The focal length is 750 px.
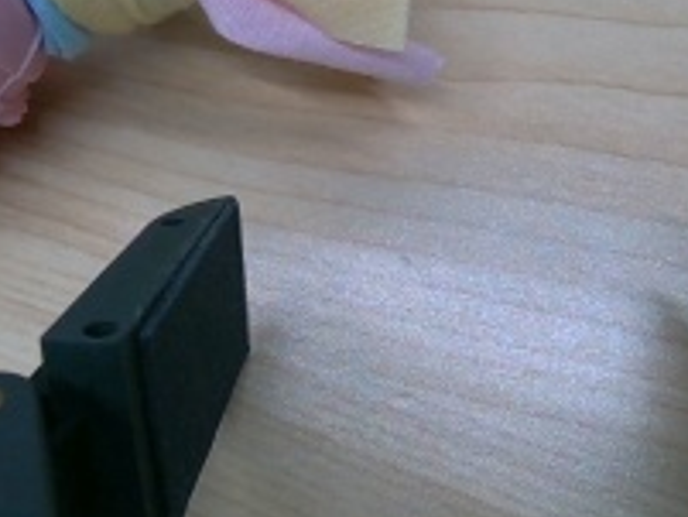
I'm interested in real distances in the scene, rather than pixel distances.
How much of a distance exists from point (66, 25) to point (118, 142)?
0.03 meters

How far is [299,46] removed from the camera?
4.39 inches

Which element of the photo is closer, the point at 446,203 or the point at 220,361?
the point at 220,361

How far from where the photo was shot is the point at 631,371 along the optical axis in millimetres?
101

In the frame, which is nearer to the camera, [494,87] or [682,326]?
[682,326]

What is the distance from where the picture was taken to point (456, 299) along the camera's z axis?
0.11m

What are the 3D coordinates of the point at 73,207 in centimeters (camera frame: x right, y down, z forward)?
(-4.3, -0.8, 12.3)

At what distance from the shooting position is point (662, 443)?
9.6cm

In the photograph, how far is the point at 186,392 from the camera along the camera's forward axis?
0.240ft

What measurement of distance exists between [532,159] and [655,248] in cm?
2.4

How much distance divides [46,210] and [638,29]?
0.10 meters

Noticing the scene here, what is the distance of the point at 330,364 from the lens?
10.6cm

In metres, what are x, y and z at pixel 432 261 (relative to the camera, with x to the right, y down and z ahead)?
(0.014, 0.000, 0.111)

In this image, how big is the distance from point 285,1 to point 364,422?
0.06m

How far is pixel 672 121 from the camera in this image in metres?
0.12

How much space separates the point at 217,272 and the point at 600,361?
2.16 inches

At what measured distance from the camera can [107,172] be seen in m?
0.12

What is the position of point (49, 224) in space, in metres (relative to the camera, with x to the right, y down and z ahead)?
(-0.046, -0.006, 0.122)

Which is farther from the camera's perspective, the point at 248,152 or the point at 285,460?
the point at 248,152

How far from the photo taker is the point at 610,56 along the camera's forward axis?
12.5 cm

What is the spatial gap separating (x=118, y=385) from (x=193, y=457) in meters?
0.02
